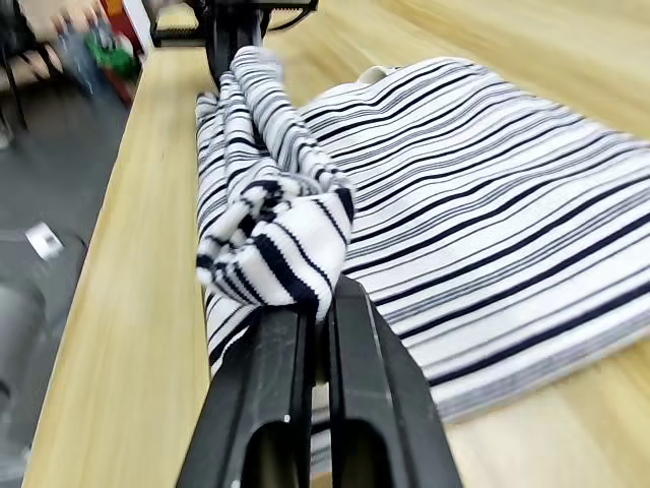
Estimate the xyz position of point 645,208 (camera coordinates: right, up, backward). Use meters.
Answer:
(0.146, 0.024, -0.138)

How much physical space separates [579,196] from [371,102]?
151mm

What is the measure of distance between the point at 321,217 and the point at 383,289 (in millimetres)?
73

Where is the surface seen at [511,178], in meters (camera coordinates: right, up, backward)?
(0.100, 0.045, -0.166)

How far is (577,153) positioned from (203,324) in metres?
0.222

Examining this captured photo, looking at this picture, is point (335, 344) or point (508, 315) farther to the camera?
point (508, 315)

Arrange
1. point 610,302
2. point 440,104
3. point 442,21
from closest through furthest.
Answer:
1. point 610,302
2. point 440,104
3. point 442,21

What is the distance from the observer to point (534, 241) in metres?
0.138

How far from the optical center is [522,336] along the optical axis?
0.114m

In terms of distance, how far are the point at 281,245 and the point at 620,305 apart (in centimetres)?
13.0

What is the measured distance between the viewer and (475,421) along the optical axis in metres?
0.103

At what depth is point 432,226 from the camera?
0.501ft

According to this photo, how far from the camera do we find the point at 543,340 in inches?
4.41

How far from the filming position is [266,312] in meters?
0.066

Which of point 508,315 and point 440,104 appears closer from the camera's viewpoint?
point 508,315

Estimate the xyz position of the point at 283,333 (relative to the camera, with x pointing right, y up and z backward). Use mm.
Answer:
(-8, -14, -62)

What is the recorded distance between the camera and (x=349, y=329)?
0.065 m

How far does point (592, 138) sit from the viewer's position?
0.582ft

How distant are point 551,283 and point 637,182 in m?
0.081

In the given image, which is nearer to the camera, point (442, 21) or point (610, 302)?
point (610, 302)

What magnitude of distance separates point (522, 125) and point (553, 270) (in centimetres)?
11.4

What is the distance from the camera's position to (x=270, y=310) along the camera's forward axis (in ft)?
0.217

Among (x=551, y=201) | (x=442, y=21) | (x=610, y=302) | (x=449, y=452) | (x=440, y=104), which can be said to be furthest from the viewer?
(x=442, y=21)
